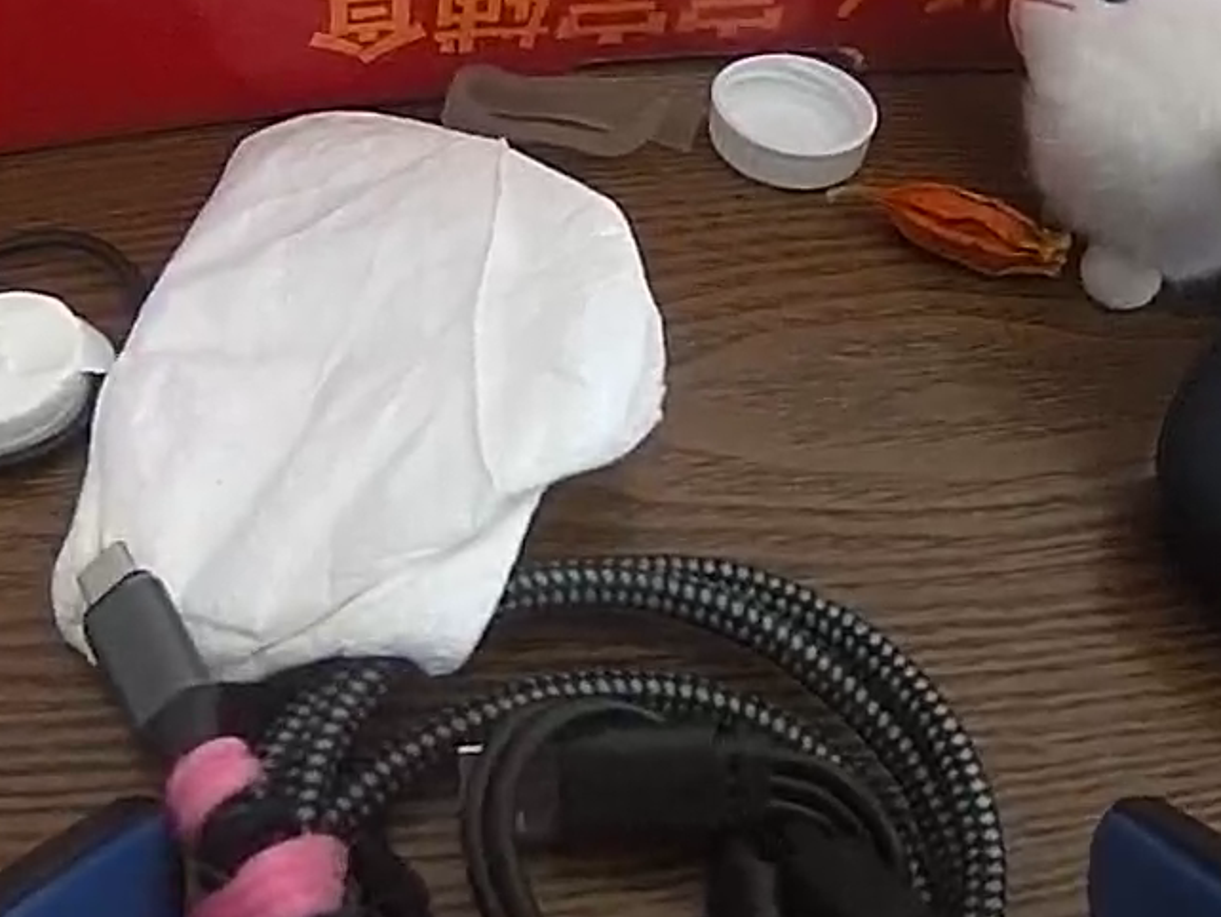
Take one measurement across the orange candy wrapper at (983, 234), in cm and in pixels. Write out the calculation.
Physical span: about 3.7 cm
Opposite edges: (863, 194), (1065, 262)
Span in the image = sqrt((1065 - 863)^2 + (262 - 194)^2) = 213 px
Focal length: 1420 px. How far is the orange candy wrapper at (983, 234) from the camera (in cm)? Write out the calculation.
Distance = focal length * physical span / span in the image = 1420 * 3.7 / 213 = 24.7 cm
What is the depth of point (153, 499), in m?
0.178
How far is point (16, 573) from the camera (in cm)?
18.4
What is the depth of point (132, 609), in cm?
16.1
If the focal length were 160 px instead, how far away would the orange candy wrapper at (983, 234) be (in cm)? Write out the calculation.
Distance = focal length * physical span / span in the image = 160 * 3.7 / 213 = 2.8 cm
